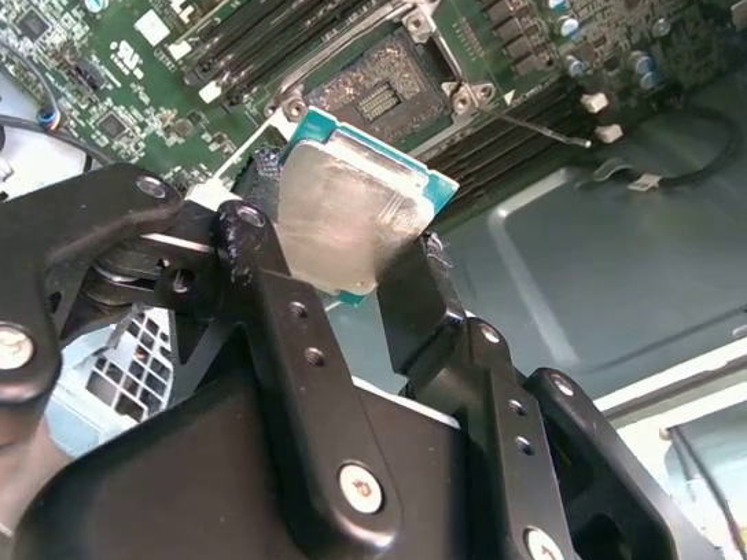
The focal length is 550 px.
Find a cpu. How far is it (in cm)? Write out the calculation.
Pixel: (352, 217)
Edges: (279, 177), (405, 244)
Apparent span = √((405 - 279)² + (244 - 177)²) = 143 px
True span ≈ 3.9 cm
Depth = focal length · true span / apparent span = 550 · 3.9 / 143 = 15.0 cm
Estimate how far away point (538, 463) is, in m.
0.082
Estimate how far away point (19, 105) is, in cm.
29.5
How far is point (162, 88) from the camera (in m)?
0.277
